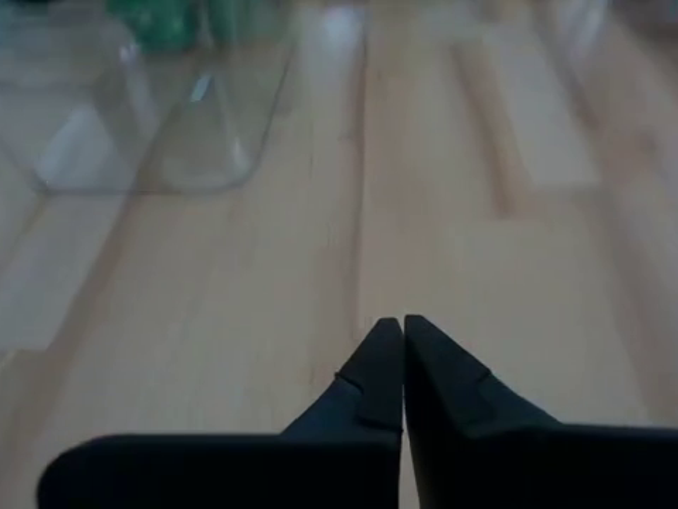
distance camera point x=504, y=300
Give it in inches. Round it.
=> It's roughly 8 inches from the lens.
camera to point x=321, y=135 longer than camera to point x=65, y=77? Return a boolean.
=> False
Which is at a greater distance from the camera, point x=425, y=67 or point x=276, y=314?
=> Point x=425, y=67 lies farther out.
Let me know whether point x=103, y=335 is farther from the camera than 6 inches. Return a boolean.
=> True
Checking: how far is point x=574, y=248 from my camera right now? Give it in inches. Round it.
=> Maybe 9 inches.
